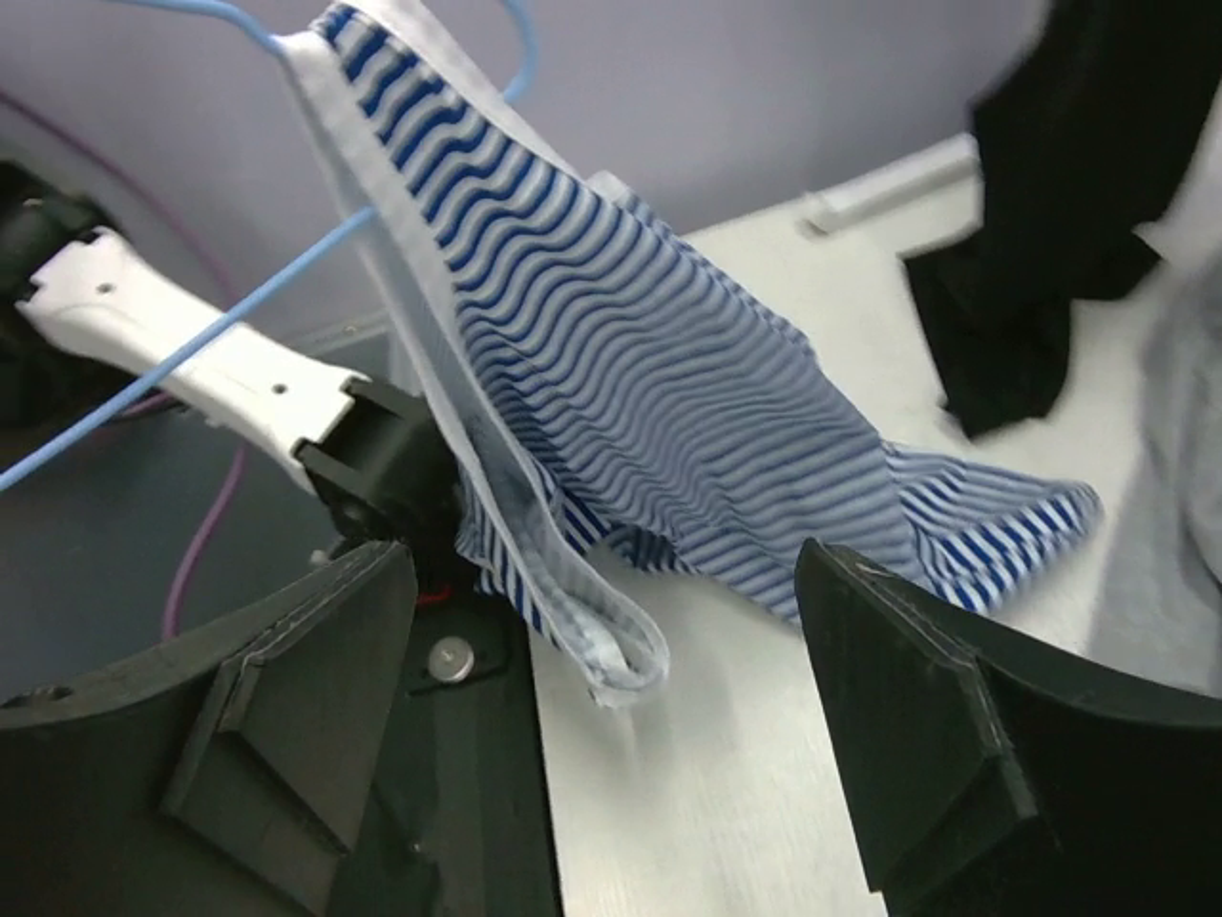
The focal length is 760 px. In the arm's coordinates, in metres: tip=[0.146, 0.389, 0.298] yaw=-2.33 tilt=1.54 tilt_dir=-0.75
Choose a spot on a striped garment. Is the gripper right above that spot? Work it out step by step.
Striped garment: pixel (652, 415)
Going straight down, the gripper lands at: (731, 850)
Error right in the picture ≈ 0.000 m
Error up in the picture ≈ 0.119 m
Picture right, in the arm's axes = (cos(yaw), sin(yaw)) = (cos(-2.33), sin(-2.33)) = (-0.688, -0.725)
Picture up, in the arm's axes = (-sin(yaw), cos(yaw)) = (0.725, -0.688)
Move = error right × picture right + error up × picture up = 0.000 × (-0.688, -0.725) + 0.119 × (0.725, -0.688) = (0.086, -0.082) m
Target = tip + move = (0.146, 0.389) + (0.086, -0.082) = (0.232, 0.307) m
Length of the move = √(0.086² + (-0.082)²) = 0.119 m
Lined up (within 0.02 m)? 0.119 ≥ 0.02, so no
